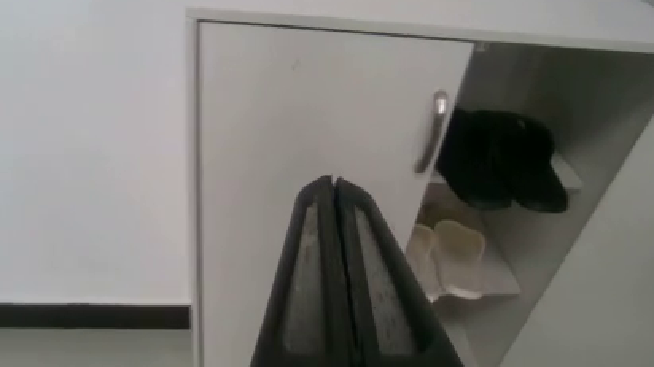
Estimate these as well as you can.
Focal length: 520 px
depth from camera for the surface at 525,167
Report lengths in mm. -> roughly 618 mm
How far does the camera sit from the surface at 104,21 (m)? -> roughly 0.628 m
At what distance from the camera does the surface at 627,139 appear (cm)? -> roughly 56.1 cm
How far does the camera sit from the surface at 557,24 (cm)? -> roughly 46.6 cm
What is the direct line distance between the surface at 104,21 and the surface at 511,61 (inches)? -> roughly 21.2 in
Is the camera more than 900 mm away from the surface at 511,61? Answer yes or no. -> no
